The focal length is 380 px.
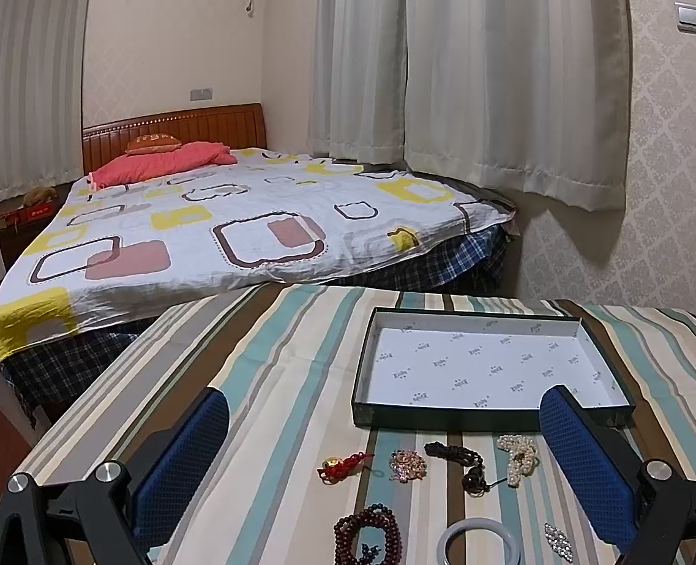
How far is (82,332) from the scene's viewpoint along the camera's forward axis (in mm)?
566

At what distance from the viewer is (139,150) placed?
1.94 m

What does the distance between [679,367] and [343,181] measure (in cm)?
120.1

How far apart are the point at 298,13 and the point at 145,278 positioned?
7.230 ft

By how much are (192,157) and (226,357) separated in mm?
1896

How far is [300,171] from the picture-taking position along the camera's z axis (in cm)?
165.1

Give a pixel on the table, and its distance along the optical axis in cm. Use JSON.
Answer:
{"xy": [275, 374], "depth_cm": 46.3}

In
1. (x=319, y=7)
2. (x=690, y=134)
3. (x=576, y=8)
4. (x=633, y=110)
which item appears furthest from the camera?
(x=319, y=7)

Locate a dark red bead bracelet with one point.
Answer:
[368,543]

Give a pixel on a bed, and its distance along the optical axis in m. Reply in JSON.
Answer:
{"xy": [239, 234], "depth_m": 0.863}

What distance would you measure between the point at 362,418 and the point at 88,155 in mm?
2603

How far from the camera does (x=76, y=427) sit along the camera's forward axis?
0.35 metres

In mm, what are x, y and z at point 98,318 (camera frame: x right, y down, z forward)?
(-464, 65, 585)

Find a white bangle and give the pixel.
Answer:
(477, 552)

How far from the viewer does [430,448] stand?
1.115ft

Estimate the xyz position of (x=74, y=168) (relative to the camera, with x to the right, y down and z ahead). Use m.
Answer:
(-1.803, -0.735, 1.901)

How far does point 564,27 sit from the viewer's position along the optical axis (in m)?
0.71

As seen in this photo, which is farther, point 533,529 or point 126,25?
point 126,25

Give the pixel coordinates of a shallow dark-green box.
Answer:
(364, 381)

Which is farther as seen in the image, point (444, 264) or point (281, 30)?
point (281, 30)

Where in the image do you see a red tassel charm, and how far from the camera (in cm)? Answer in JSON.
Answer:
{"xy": [343, 466], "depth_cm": 32.4}

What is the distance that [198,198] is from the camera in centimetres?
120.4

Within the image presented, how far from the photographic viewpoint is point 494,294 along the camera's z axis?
1303 millimetres
